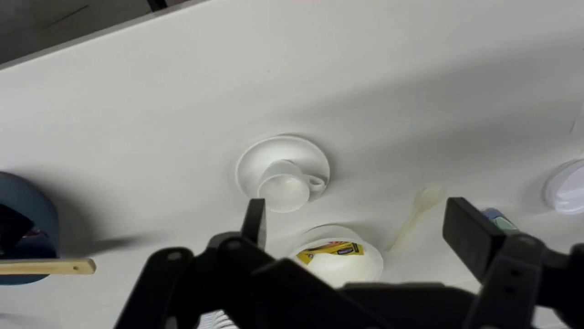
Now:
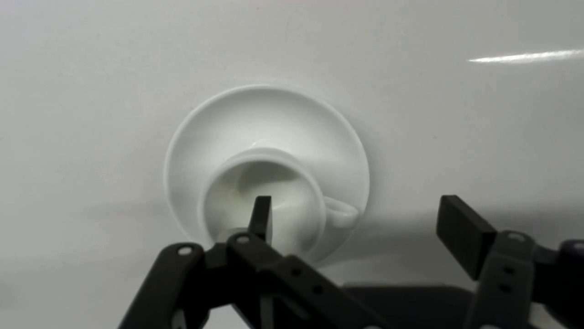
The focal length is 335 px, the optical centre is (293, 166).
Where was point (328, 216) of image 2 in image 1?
[311, 184]
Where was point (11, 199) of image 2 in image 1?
[166, 194]
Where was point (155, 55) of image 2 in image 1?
[220, 126]
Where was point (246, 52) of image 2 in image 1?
[260, 118]
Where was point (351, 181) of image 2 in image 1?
[320, 163]
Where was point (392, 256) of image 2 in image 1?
[349, 187]
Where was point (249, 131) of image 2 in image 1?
[269, 151]
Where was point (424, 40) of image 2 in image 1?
[343, 97]
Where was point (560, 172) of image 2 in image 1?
[423, 138]
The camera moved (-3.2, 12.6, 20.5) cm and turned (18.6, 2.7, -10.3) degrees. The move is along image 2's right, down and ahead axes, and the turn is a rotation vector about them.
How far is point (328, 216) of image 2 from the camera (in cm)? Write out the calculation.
Match in image 1: (311, 184)
Lens distortion: small
Without the rotation = (311, 184) rotated by (-18.6, -2.7, 10.3) degrees = (282, 300)
Parallax in y = 300 − 216 = 84 px
Pixels from centre = 300 − 166 = 134 px
Depth = (focal length × move down − pixels from centre × move ahead) ÷ parallax = (335 × 12.6 − 134 × 20.5) ÷ 84 = (4221 − 2747) ÷ 84 = 1474 ÷ 84 = 17.5 cm
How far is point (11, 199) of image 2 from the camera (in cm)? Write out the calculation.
Match in image 1: (166, 194)
Lens distortion: small
Without the rotation = (166, 194) rotated by (-18.6, -2.7, 10.3) degrees = (124, 284)
Parallax in x = 124 − 11 = 113 px
Pixels from centre = 124 − 293 = -169 px
Depth = (focal length × move right − pixels from centre × move ahead) ÷ parallax = (335 × (-3.2) − (-169) × 20.5) ÷ 113 = (-1072 − (-3464.5)) ÷ 113 = 2392.5 ÷ 113 = 21.2 cm
